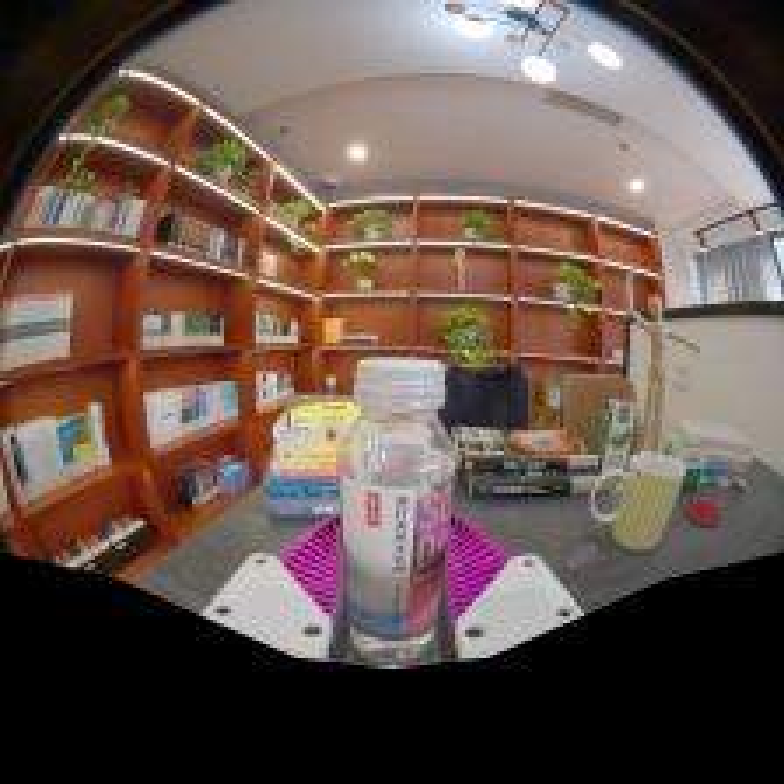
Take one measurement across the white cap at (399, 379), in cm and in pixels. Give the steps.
Real span ~ 1.7 cm
Endpoints: (399, 358), (399, 411)
Span in pixels = 411 - 358 = 53 px
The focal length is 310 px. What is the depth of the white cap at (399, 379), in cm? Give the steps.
Distance = focal length * real span / span in pixels = 310 * 1.7 / 53 = 9.9 cm
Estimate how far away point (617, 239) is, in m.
2.02
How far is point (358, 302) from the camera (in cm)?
263.8
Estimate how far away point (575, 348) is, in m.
2.30
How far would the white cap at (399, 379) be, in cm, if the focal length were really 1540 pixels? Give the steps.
Distance = focal length * real span / span in pixels = 1540 * 1.7 / 53 = 49.4 cm
